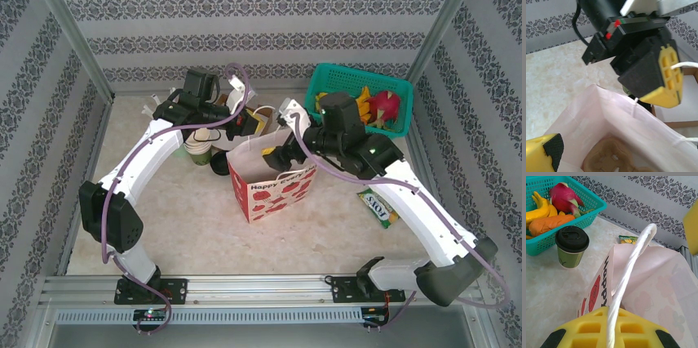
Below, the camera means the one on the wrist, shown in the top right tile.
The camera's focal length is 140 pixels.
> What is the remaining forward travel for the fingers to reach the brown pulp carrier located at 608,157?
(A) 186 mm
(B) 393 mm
A
